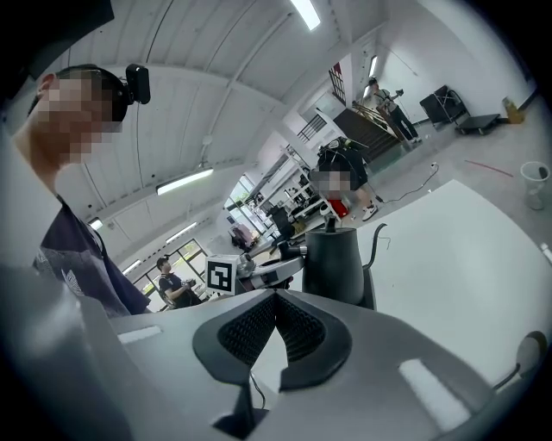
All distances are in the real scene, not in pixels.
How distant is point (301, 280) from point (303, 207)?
2623 mm

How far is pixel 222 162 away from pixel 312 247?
11.532 ft

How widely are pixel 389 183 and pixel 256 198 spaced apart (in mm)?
3294

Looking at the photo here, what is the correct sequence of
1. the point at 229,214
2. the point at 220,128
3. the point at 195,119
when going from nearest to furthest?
the point at 195,119
the point at 220,128
the point at 229,214

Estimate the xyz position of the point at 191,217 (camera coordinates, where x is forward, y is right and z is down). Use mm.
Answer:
(3689, -2659, -176)

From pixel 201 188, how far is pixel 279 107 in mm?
2828

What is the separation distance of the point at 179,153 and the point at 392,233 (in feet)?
9.035

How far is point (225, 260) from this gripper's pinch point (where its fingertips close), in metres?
0.141

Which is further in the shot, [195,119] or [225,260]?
[195,119]

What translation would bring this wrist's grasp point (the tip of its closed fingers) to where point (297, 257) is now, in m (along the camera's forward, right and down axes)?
(0.141, 0.047, 0.015)

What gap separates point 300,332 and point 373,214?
7.537ft

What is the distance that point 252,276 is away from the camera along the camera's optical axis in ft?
0.759

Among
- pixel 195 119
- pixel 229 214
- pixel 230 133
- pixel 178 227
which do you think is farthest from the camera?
pixel 229 214

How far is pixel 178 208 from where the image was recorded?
10.161 ft

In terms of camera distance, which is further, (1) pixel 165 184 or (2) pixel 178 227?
(2) pixel 178 227

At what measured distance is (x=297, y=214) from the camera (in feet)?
10.067

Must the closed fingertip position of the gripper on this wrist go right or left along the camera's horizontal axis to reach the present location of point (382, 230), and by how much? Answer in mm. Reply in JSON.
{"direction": "right", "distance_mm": 378}

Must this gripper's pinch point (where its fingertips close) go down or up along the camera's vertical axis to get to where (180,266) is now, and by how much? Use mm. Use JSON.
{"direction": "down", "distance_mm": 1495}

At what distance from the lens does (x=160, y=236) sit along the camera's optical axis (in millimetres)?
2985

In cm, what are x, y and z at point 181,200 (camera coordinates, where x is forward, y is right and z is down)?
(292.5, -245.8, -59.2)

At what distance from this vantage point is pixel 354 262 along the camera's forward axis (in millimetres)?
213

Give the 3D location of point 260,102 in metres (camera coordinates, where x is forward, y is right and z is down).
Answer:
(2.015, -0.323, -2.360)

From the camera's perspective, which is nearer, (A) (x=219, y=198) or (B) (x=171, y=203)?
(B) (x=171, y=203)

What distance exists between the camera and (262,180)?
3.215m

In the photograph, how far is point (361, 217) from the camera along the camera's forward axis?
201.9 centimetres

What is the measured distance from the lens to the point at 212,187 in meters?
3.666

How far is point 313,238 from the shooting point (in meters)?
0.236
